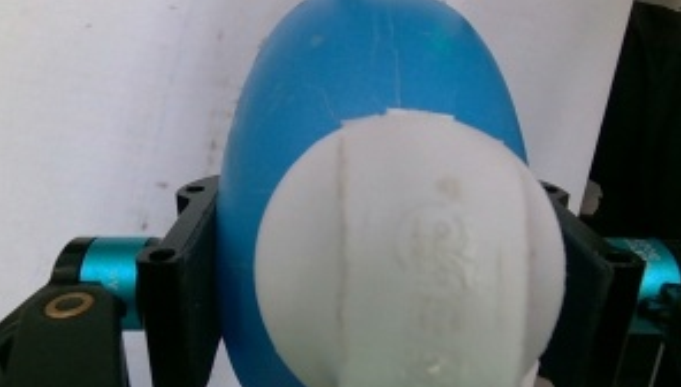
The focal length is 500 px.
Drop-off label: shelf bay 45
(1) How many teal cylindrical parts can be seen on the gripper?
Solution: Two
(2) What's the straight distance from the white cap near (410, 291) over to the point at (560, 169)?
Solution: around 35.1 cm
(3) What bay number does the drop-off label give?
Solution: The label gives bay number 45.
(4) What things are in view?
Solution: A blue object with a round white end, black gripper jaws with teal parts, and a white surface
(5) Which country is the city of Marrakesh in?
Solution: Morocco
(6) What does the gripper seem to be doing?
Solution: Gripping a blue and white object
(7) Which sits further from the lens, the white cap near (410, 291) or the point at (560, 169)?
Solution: the point at (560, 169)
